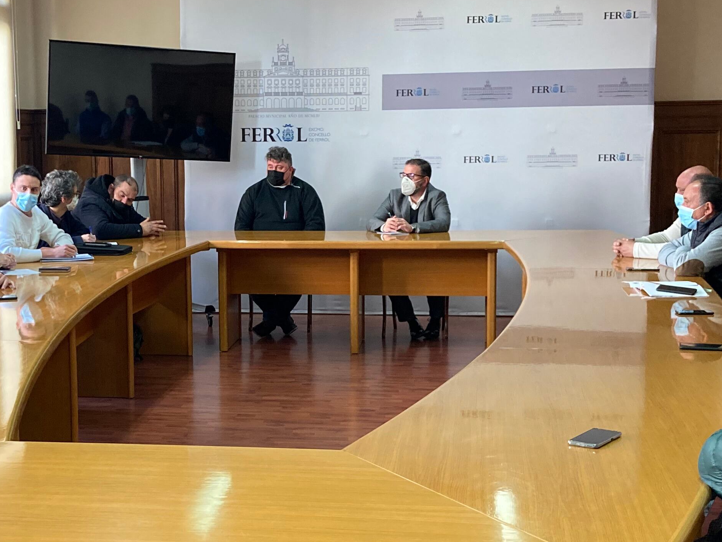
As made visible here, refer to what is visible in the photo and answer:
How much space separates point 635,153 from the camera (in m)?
8.70

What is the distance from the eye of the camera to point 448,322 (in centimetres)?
840

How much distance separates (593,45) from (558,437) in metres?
6.26

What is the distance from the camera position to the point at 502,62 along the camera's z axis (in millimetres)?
8697

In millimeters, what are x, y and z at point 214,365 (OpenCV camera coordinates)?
(-870, 560, 6969)

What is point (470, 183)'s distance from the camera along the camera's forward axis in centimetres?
886

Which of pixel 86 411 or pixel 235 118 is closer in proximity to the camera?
pixel 86 411

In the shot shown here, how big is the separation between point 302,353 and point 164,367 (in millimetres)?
895

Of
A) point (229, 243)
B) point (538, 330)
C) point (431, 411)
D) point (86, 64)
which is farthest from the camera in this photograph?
point (86, 64)

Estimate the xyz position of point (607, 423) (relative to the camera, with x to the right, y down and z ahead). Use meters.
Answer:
(0.60, 0.37, 2.97)

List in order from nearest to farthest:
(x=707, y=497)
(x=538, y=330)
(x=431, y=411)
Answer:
(x=707, y=497) → (x=431, y=411) → (x=538, y=330)

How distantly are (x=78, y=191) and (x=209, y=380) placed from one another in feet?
4.79

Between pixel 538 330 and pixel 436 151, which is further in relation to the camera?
pixel 436 151

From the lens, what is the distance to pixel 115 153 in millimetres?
8590

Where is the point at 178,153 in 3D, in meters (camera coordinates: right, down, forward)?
(-1.33, -0.86, 8.61)

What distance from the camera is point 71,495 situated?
2.28 m

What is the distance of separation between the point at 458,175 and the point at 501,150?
0.36 metres

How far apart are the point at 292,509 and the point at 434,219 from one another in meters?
5.56

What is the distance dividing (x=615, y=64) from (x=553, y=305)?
13.8 feet

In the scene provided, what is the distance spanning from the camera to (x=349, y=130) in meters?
8.86

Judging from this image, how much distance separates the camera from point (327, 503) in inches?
89.4

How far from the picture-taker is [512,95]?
28.6 feet

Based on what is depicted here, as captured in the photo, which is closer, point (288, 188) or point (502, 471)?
point (502, 471)
